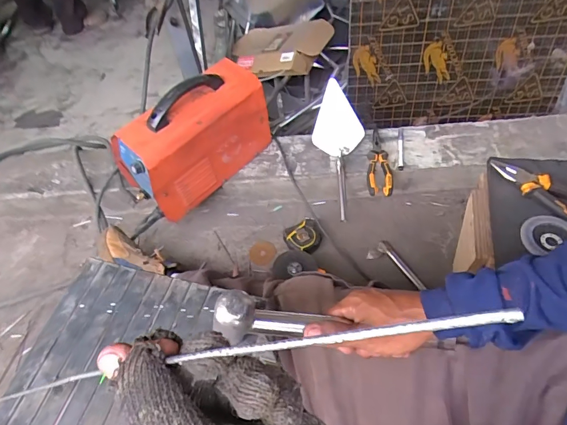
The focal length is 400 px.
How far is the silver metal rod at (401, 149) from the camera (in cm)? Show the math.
Endpoints: (401, 128), (400, 170)
True size ≈ 10.1 cm
Size in pixels = √((401 − 400)² + (170 − 128)²) = 42 px
Depth = focal length × true size ÷ size in pixels = 400 × 10.1 ÷ 42 = 96.2 cm
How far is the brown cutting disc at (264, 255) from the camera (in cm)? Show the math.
Endpoints: (248, 253), (276, 253)
True size ≈ 6.7 cm
Size in pixels = 276 − 248 = 28 px
Depth = focal length × true size ÷ size in pixels = 400 × 6.7 ÷ 28 = 95.7 cm
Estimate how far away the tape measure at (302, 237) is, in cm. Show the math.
Endpoints: (287, 246), (319, 229)
True size ≈ 8.6 cm
Size in pixels = √((319 − 287)² + (246 − 229)²) = 36 px
Depth = focal length × true size ÷ size in pixels = 400 × 8.6 ÷ 36 = 95.6 cm
